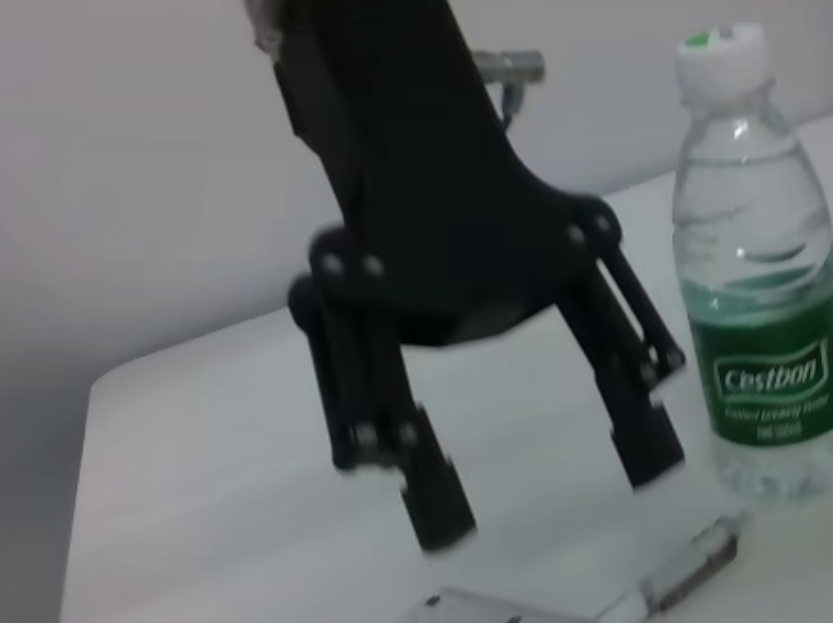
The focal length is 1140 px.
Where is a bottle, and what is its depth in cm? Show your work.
Location: (758, 299)
Edges: (713, 29), (801, 496)
Apparent size = √((801 - 713)² + (496 - 29)²) = 475 px
True size ≈ 17.8 cm
Depth = focal length × true size / apparent size = 1140 × 17.8 / 475 = 42.7 cm
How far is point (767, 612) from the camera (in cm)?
40.3
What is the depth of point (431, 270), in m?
0.304
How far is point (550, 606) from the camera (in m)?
0.436
